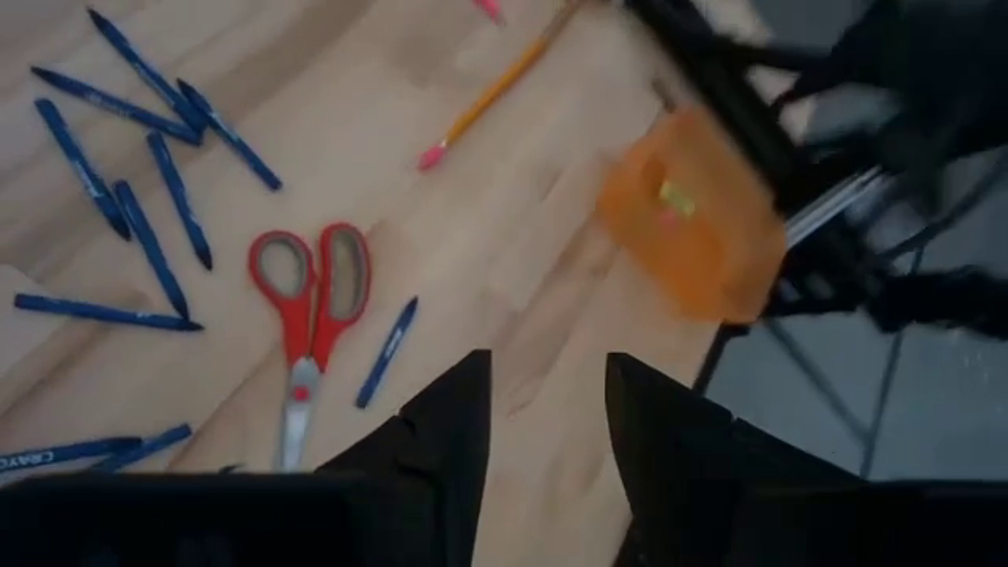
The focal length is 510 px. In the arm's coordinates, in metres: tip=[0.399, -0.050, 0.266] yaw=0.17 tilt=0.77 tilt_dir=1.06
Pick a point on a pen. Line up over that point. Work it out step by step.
Pen: pixel (85, 172)
Going straight down, the gripper lands at: (309, 394)
Error right in the picture ≈ -0.135 m
Error up in the picture ≈ 0.124 m
Picture right, in the arm's axes = (cos(yaw), sin(yaw)) = (cos(0.17), sin(0.17)) = (0.986, 0.169)
Picture up, in the arm's axes = (-sin(yaw), cos(yaw)) = (-0.169, 0.986)
Move = error right × picture right + error up × picture up = -0.135 × (0.986, 0.169) + 0.124 × (-0.169, 0.986) = (-0.154, 0.099) m
Target = tip + move = (0.399, -0.050) + (-0.154, 0.099) = (0.245, 0.049) m
Distance to move = √((-0.154)² + 0.099²) = 0.183 m
Lined up to begin with (within 0.02 m)? 0.183 ≥ 0.02, so no
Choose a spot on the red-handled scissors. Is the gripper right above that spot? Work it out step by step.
Red-handled scissors: pixel (344, 284)
Going straight down, the gripper lands at: (309, 394)
Error right in the picture ≈ 0.016 m
Error up in the picture ≈ 0.077 m
Picture right, in the arm's axes = (cos(yaw), sin(yaw)) = (cos(0.17), sin(0.17)) = (0.986, 0.169)
Picture up, in the arm's axes = (-sin(yaw), cos(yaw)) = (-0.169, 0.986)
Move = error right × picture right + error up × picture up = 0.016 × (0.986, 0.169) + 0.077 × (-0.169, 0.986) = (0.003, 0.079) m
Target = tip + move = (0.399, -0.050) + (0.003, 0.079) = (0.402, 0.029) m
Distance to move = √(0.003² + 0.079²) = 0.079 m
Lined up (within 0.02 m)? 0.079 ≥ 0.02, so no
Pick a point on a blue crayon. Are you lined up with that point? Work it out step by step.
Blue crayon: pixel (155, 140)
Going straight down, the gripper lands at: (309, 394)
Error right in the picture ≈ -0.105 m
Error up in the picture ≈ 0.152 m
Picture right, in the arm's axes = (cos(yaw), sin(yaw)) = (cos(0.17), sin(0.17)) = (0.986, 0.169)
Picture up, in the arm's axes = (-sin(yaw), cos(yaw)) = (-0.169, 0.986)
Move = error right × picture right + error up × picture up = -0.105 × (0.986, 0.169) + 0.152 × (-0.169, 0.986) = (-0.129, 0.132) m
Target = tip + move = (0.399, -0.050) + (-0.129, 0.132) = (0.270, 0.082) m
Distance to move = √((-0.129)² + 0.132²) = 0.185 m
Lined up (within 0.02 m)? 0.185 ≥ 0.02, so no
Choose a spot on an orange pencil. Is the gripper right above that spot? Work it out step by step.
Orange pencil: pixel (432, 156)
Going straight down, the gripper lands at: (309, 394)
Error right in the picture ≈ 0.075 m
Error up in the picture ≈ 0.185 m
Picture right, in the arm's axes = (cos(yaw), sin(yaw)) = (cos(0.17), sin(0.17)) = (0.986, 0.169)
Picture up, in the arm's axes = (-sin(yaw), cos(yaw)) = (-0.169, 0.986)
Move = error right × picture right + error up × picture up = 0.075 × (0.986, 0.169) + 0.185 × (-0.169, 0.986) = (0.043, 0.195) m
Target = tip + move = (0.399, -0.050) + (0.043, 0.195) = (0.442, 0.145) m
Distance to move = √(0.043² + 0.195²) = 0.200 m
Lined up (within 0.02 m)? 0.200 ≥ 0.02, so no
